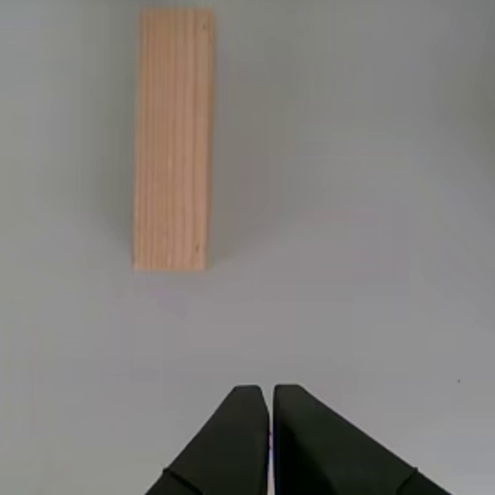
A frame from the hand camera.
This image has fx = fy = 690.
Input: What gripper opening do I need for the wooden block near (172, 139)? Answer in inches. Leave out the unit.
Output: 1.4
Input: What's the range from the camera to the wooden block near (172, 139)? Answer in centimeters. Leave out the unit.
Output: 32.3
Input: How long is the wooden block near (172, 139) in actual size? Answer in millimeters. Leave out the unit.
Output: 122
